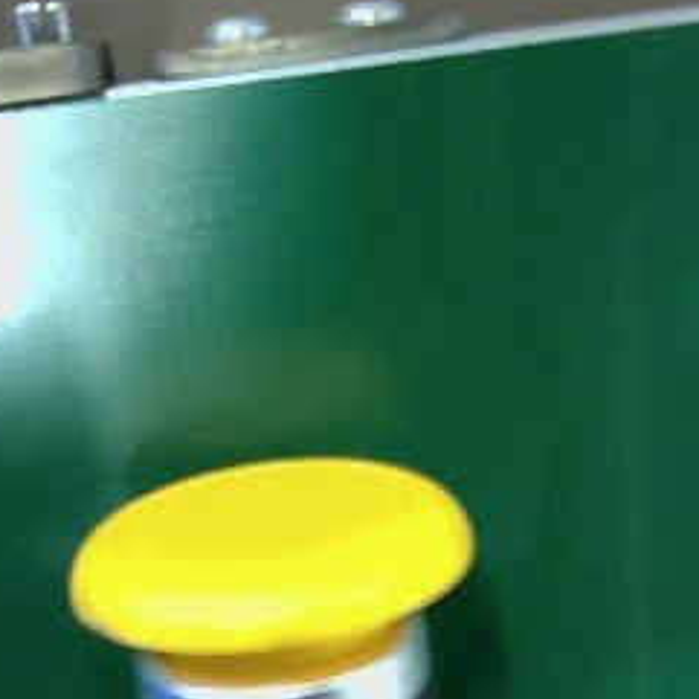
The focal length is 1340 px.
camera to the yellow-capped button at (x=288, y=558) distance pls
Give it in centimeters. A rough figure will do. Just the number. 14
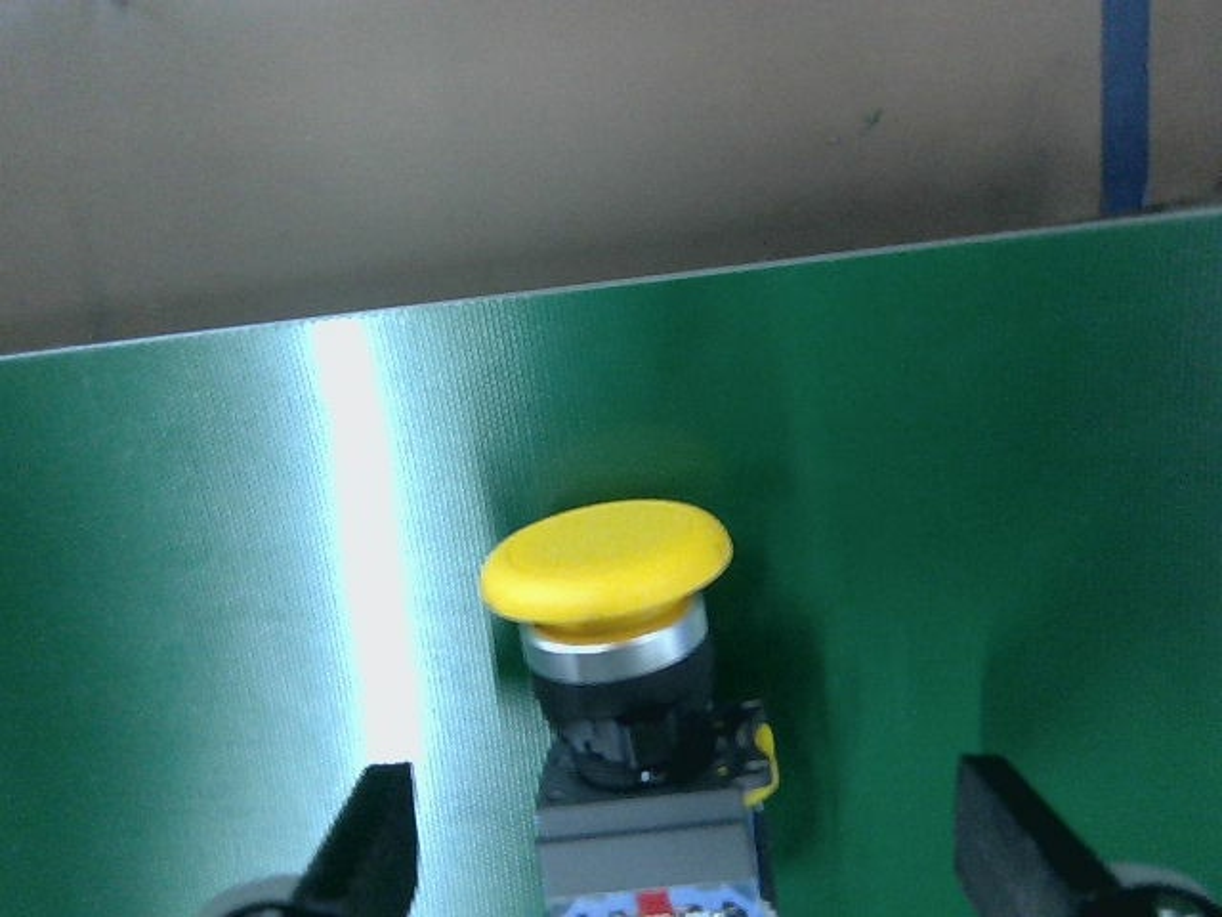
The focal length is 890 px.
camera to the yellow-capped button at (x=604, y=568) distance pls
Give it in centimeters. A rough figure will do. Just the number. 14
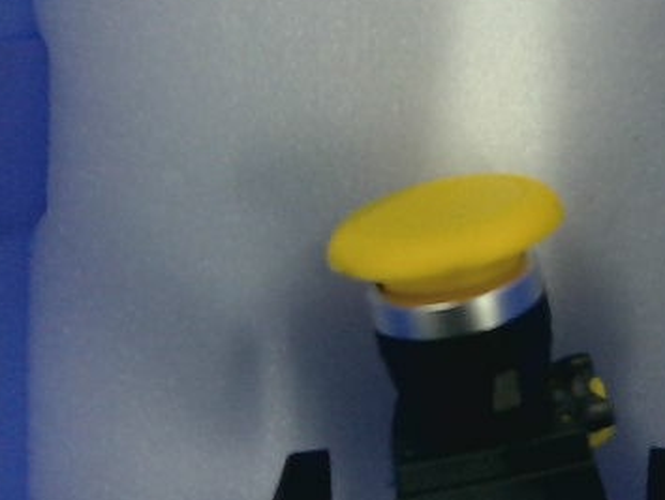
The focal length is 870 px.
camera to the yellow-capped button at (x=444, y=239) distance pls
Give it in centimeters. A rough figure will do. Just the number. 14
